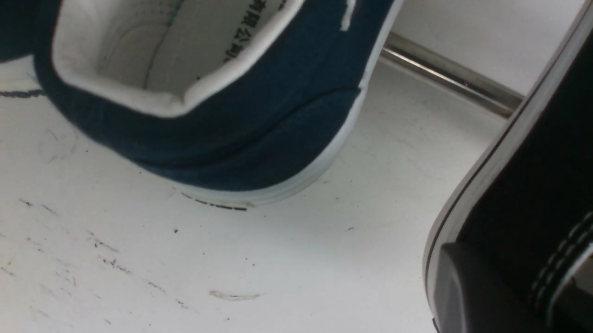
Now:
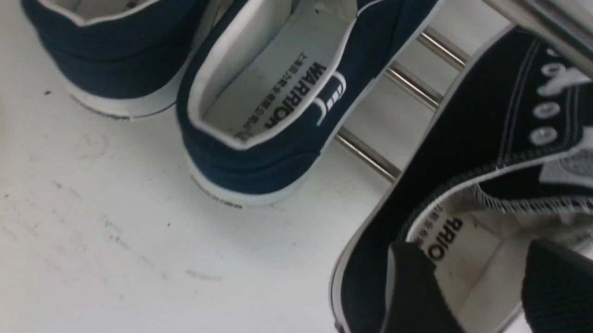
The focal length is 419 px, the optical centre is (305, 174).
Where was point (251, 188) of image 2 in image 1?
[243, 184]
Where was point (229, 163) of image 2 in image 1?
[157, 151]
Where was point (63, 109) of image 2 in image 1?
[15, 102]
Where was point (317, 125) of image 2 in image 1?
[342, 29]
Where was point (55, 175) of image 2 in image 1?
[21, 192]
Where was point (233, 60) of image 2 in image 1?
out of view
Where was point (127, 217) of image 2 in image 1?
[119, 230]
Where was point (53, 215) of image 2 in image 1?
[29, 244]
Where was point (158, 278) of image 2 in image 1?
[174, 305]
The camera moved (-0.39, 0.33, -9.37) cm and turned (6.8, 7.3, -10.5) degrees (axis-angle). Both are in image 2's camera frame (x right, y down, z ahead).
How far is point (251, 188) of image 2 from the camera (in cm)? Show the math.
Same point in image 1: (243, 184)
Lens distortion: small
With the camera's turn undone = (243, 184) rotated by (-6.8, -7.3, 10.5) degrees = (181, 218)
Shift in x = 181 - 251 = -70 px
Pixels from centre = 181 - 305 = -124 px
Depth = (focal length · move right - pixels from centre · move ahead) / shift = (419 · (-0.39) - (-124) · (-9.37)) / (-70) = (-163.41 - 1161.88) / (-70) = -1325.29 / (-70) = 18.9 cm
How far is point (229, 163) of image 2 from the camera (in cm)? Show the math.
Same point in image 1: (157, 151)
Lens distortion: small
With the camera's turn undone = (157, 151) rotated by (-6.8, -7.3, 10.5) degrees = (97, 168)
Shift in x = 97 - 229 = -132 px
Pixels from centre = 97 - 305 = -208 px
Depth = (focal length · move right - pixels from centre · move ahead) / shift = (419 · (-0.39) - (-208) · (-9.37)) / (-132) = (-163.41 - 1948.96) / (-132) = -2112.37 / (-132) = 16.0 cm
